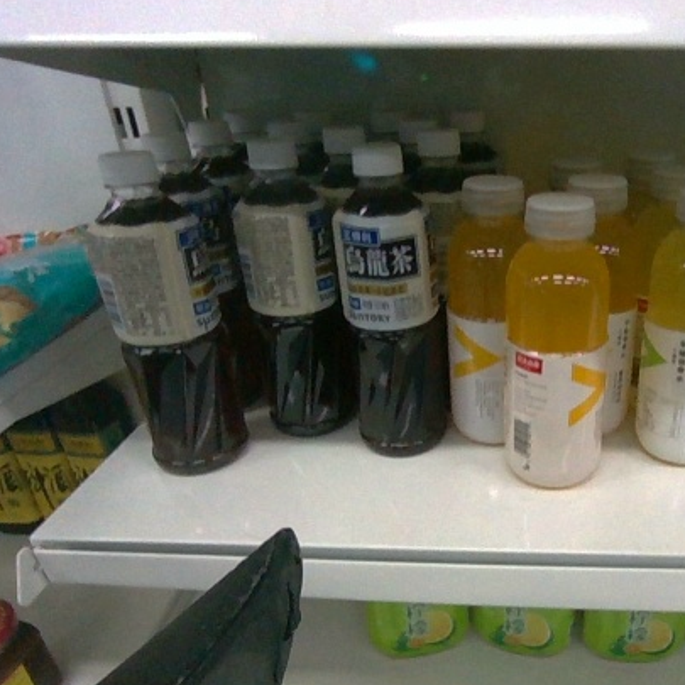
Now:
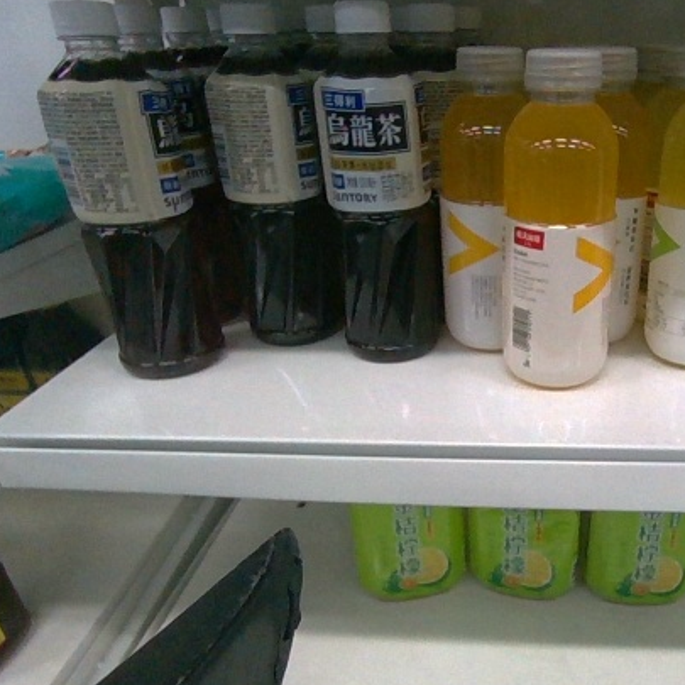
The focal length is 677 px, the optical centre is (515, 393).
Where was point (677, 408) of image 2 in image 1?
[663, 509]
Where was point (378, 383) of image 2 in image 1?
[388, 480]
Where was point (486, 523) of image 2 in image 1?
hidden
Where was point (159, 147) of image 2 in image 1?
[193, 276]
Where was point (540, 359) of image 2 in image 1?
[538, 465]
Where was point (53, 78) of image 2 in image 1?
[100, 222]
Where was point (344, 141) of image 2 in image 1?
[360, 270]
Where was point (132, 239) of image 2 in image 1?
[168, 357]
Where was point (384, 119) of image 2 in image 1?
[397, 251]
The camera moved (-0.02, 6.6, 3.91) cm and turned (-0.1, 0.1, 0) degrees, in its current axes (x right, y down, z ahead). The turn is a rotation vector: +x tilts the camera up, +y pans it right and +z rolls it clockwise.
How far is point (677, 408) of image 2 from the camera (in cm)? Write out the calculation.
Match in image 1: (663, 509)
Lens distortion: small
Without the rotation = (663, 509) rotated by (0.1, -0.1, 0) degrees = (662, 508)
Shift in y = 508 - 408 = 100 px
Pixels from centre = 508 - 393 = 115 px
Depth = (focal length * move down - pixels from centre * move ahead) / shift = (677 * 6.6 - 115 * 3.91) / 100 = (4468.2 - 449.65) / 100 = 4018.55 / 100 = 40.2 cm
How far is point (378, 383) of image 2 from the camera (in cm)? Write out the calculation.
Match in image 1: (388, 480)
Lens distortion: small
Without the rotation = (388, 480) rotated by (0.1, -0.1, 0) degrees = (387, 479)
Shift in y = 479 - 383 = 96 px
Pixels from centre = 479 - 393 = 86 px
Depth = (focal length * move down - pixels from centre * move ahead) / shift = (677 * 6.6 - 86 * 3.91) / 96 = (4468.2 - 336.26) / 96 = 4131.94 / 96 = 43.0 cm
